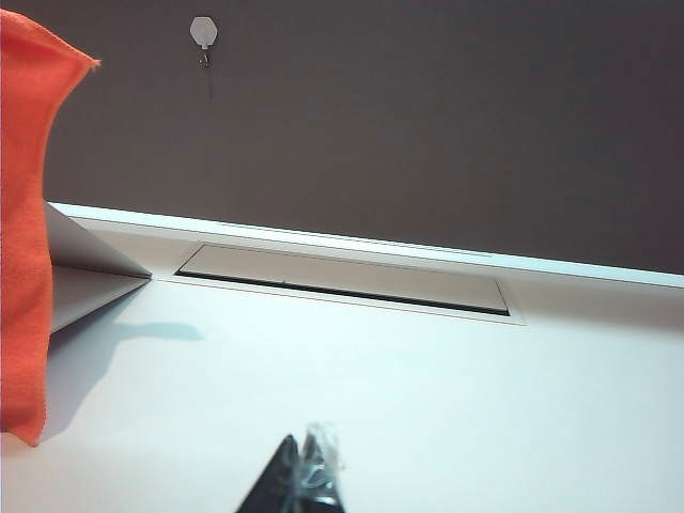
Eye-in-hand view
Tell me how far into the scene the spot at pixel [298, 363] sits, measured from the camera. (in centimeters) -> 41.0 centimeters
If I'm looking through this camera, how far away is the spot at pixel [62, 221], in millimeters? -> 395 millimeters
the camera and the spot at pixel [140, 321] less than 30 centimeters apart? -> no
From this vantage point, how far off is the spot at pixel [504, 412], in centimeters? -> 37.7 centimeters
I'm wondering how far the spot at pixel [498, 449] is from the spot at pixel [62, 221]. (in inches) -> 14.8 inches
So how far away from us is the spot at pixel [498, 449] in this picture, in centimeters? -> 34.0 centimeters
